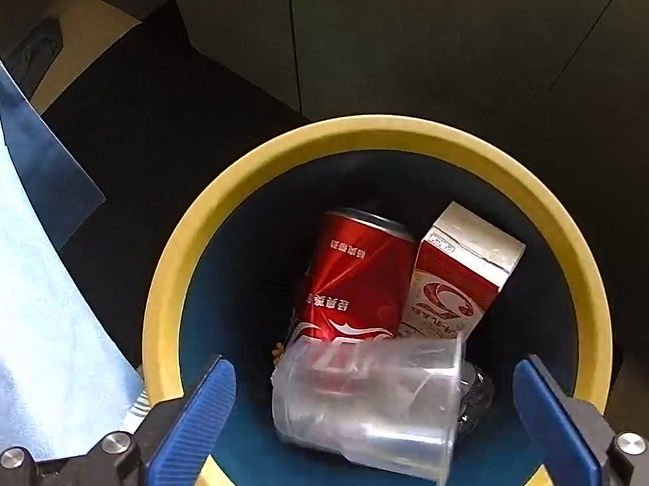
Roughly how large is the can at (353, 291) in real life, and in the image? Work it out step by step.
True size ≈ 7.5 cm
Edges: (341, 341), (374, 215)
Size in the image = √((374 − 341)² + (341 − 215)²) = 130 px
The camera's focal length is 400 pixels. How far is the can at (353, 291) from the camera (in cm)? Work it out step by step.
Depth = focal length × true size / size in the image = 400 × 7.5 / 130 = 23.1 cm
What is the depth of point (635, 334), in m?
0.696
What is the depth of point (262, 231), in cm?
21.9
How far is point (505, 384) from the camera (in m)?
0.253
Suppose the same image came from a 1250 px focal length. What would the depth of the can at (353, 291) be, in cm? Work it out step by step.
Depth = focal length × true size / size in the image = 1250 × 7.5 / 130 = 72.1 cm
